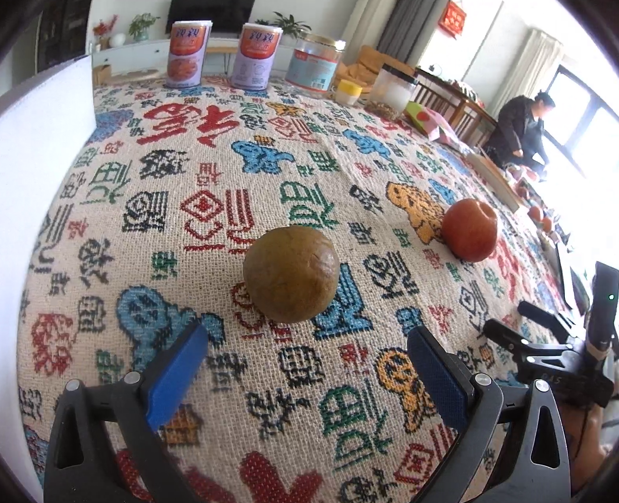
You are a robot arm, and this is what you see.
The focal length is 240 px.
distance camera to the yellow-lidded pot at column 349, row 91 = 39.1 cm.
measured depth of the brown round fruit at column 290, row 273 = 10.1 cm.
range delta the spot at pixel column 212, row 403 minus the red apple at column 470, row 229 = -10.1 cm.
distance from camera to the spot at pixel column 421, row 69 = 167.5 cm.
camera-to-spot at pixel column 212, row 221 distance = 15.4 cm.
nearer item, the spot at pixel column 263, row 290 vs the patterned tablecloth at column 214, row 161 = The spot at pixel column 263, row 290.
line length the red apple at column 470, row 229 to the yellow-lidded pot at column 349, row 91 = 35.5 cm.
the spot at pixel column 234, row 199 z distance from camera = 17.2 cm.
